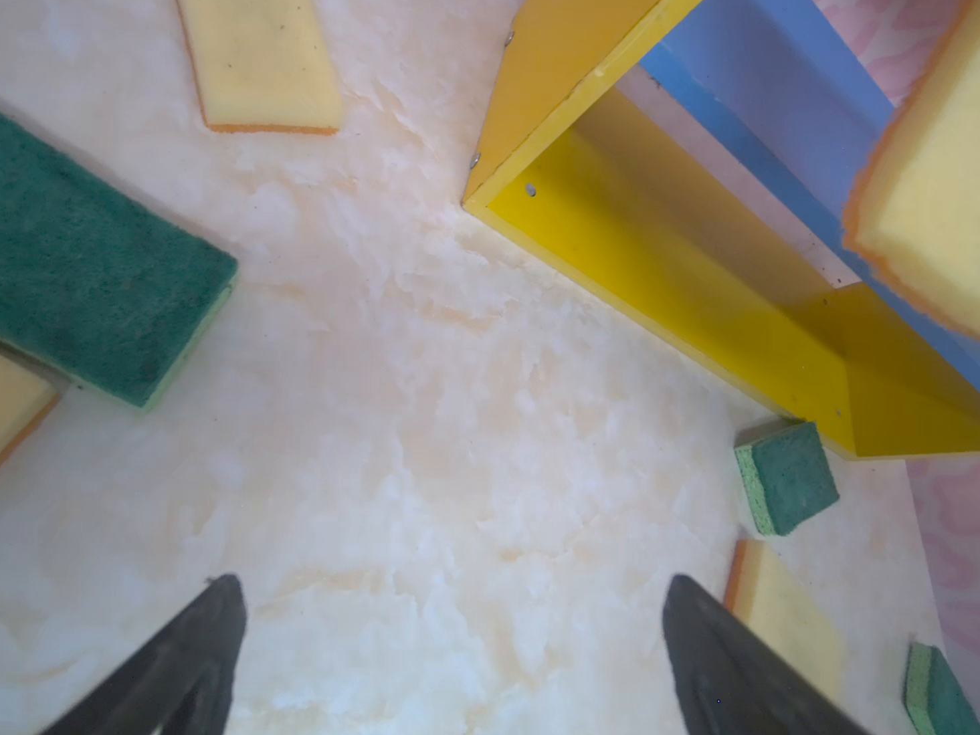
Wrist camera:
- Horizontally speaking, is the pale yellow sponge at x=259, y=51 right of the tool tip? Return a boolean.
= false
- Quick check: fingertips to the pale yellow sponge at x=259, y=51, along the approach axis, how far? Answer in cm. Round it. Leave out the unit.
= 21
